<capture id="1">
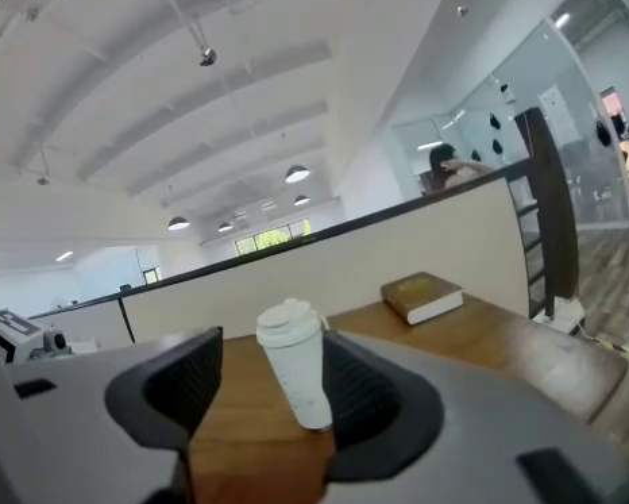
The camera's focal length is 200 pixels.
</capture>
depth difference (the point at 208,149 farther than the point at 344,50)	158 cm
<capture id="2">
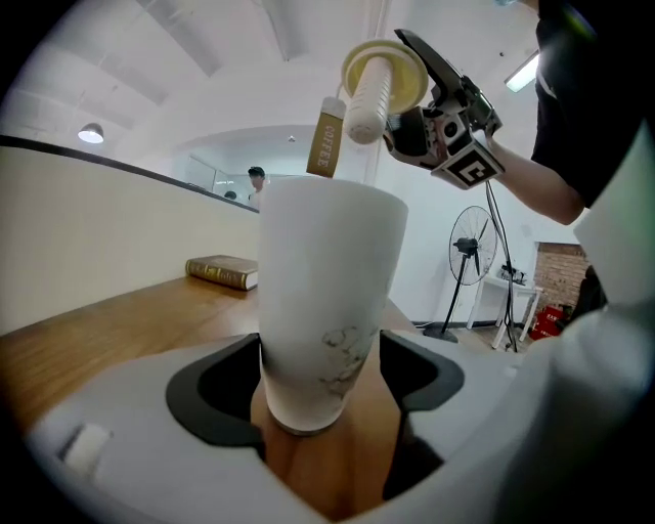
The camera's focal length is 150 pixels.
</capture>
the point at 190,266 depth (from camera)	37 cm
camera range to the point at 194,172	240 cm
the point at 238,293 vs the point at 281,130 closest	the point at 238,293
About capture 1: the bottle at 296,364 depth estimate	24 cm
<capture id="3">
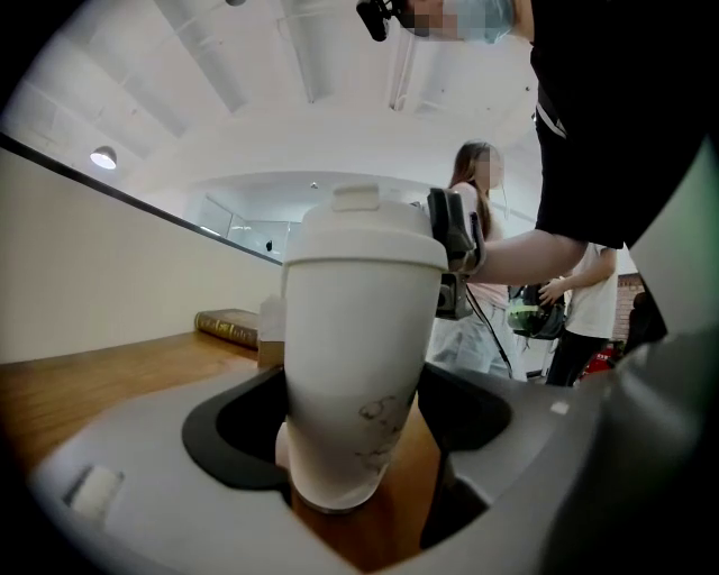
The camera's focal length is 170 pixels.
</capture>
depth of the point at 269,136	170 cm
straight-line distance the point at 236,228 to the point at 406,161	375 cm
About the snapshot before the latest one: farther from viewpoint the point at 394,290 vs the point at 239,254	the point at 394,290
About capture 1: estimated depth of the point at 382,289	69 cm
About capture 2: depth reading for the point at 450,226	149 cm
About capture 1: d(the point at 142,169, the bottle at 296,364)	513 cm
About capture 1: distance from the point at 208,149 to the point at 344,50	332 cm
